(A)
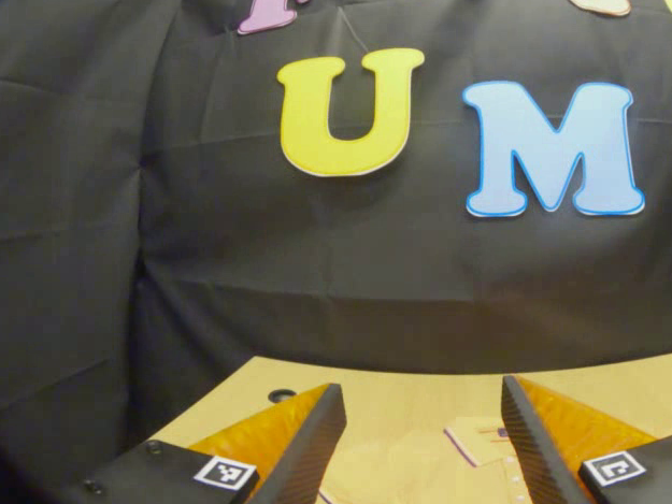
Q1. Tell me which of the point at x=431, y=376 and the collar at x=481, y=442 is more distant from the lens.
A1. The point at x=431, y=376.

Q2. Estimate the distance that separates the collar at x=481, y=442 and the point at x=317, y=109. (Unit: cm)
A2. 81.8 centimeters.

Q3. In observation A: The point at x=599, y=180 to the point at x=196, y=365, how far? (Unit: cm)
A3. 119.8 centimeters.

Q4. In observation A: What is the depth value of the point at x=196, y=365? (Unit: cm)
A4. 94.9 centimeters.

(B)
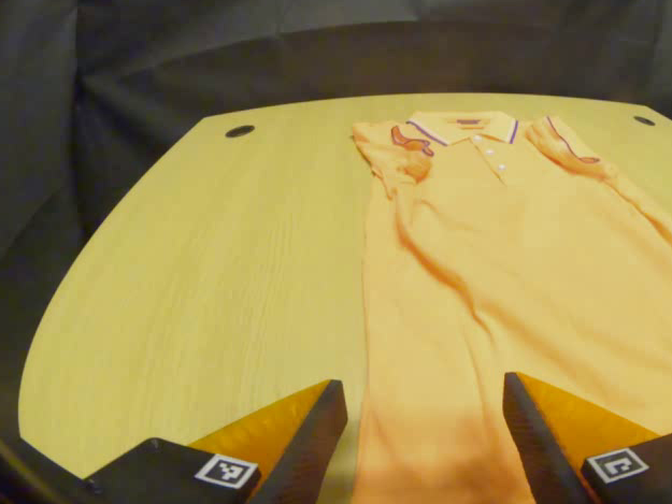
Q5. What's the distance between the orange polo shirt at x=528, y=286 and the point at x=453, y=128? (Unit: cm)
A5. 35.2 centimeters.

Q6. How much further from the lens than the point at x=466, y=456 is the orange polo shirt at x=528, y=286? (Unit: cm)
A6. 7.4 centimeters.

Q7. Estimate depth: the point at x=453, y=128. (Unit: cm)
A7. 47.2 centimeters.

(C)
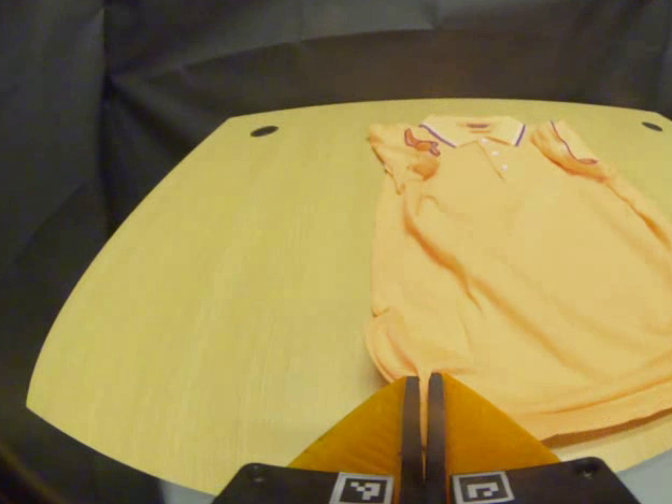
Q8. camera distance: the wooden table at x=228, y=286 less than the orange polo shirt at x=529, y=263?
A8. No.

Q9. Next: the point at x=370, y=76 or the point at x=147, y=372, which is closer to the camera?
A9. The point at x=147, y=372.

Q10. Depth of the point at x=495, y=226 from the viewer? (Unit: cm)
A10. 32.2 centimeters.

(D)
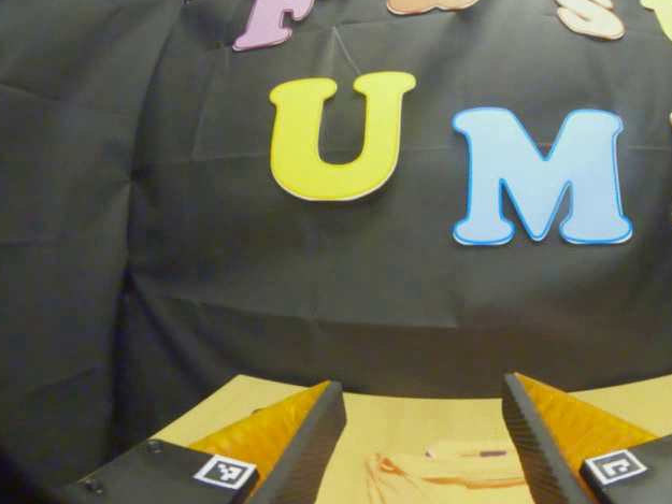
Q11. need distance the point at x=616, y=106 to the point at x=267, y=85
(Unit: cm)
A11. 85.0 centimeters.

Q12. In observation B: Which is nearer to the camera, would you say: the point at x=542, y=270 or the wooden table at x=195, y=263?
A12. The point at x=542, y=270.

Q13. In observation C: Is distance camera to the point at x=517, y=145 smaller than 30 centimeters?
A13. No.

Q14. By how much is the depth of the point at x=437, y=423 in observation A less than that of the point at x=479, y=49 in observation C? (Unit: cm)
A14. 10.2 centimeters.

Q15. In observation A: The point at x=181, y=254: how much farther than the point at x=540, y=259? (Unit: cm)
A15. 31.0 centimeters.

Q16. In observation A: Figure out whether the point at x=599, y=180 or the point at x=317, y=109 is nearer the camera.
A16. The point at x=599, y=180.

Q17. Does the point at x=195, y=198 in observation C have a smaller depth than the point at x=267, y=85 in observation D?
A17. Yes.

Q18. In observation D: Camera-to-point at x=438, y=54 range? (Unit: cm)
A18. 62.6 centimeters.

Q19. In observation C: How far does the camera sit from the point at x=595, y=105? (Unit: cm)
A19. 61.4 centimeters.

